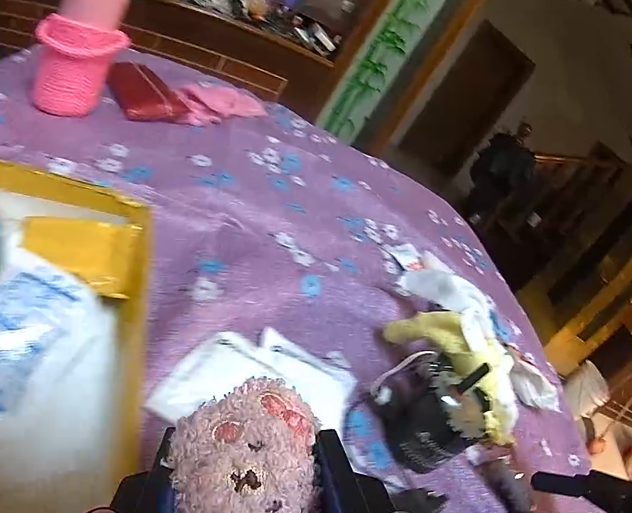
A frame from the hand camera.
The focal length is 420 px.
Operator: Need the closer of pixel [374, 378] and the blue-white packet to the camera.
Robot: The blue-white packet
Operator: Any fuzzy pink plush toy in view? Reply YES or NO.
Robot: YES
